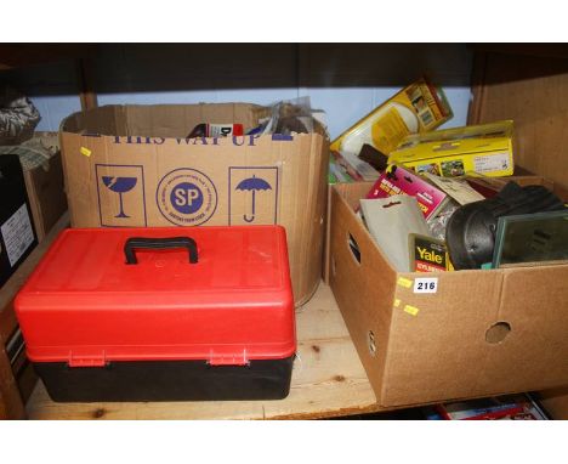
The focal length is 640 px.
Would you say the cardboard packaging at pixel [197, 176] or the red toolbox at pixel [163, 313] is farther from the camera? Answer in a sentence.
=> Between the cardboard packaging at pixel [197, 176] and the red toolbox at pixel [163, 313], the more distant from the lens is the cardboard packaging.
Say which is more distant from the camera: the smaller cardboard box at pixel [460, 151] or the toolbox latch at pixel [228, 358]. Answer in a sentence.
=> Depth comparison of the smaller cardboard box at pixel [460, 151] and the toolbox latch at pixel [228, 358]: the farther is the smaller cardboard box.
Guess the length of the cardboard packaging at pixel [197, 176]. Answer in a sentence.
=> At full length, the cardboard packaging at pixel [197, 176] measures close to 41.8cm.
